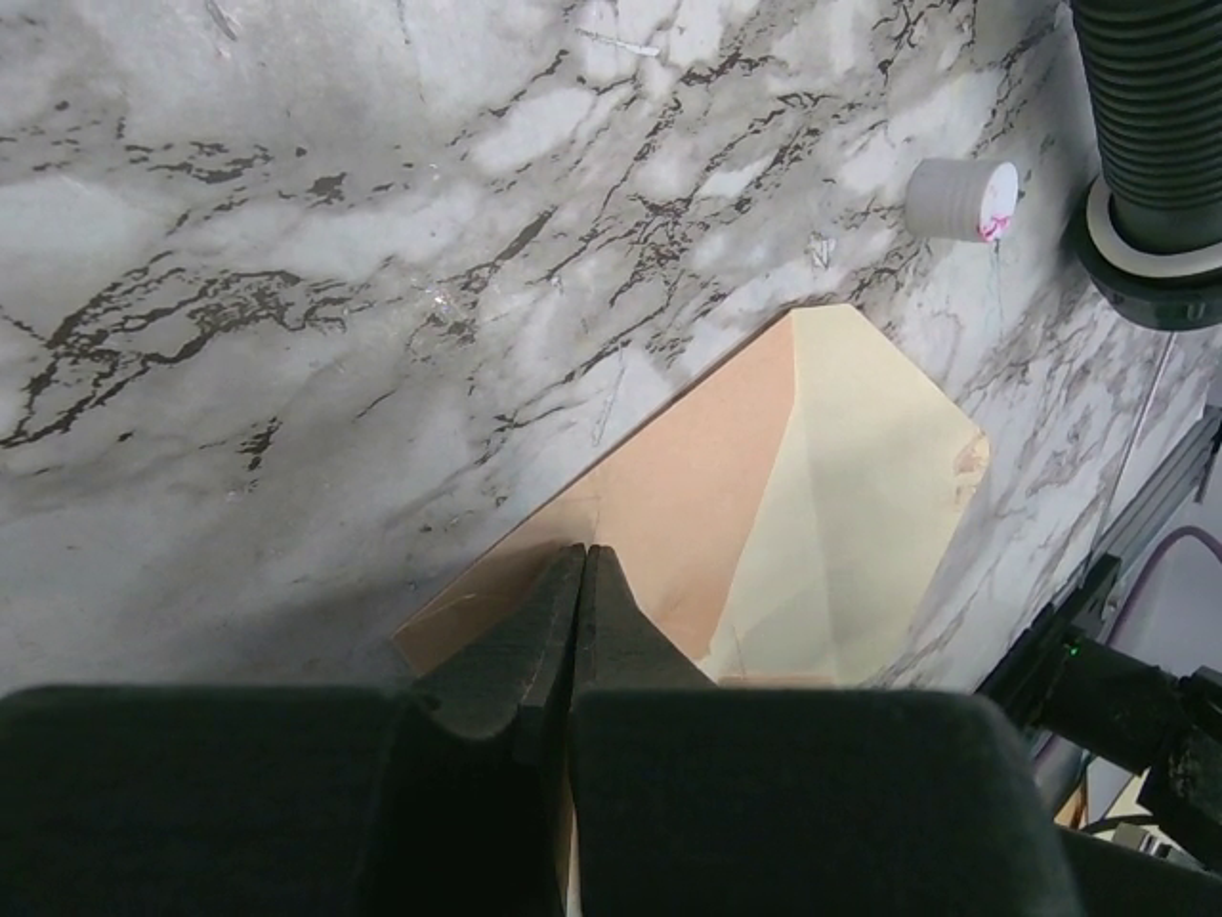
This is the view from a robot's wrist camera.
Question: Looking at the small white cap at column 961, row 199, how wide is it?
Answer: 19mm.

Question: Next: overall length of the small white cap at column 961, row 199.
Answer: 27mm.

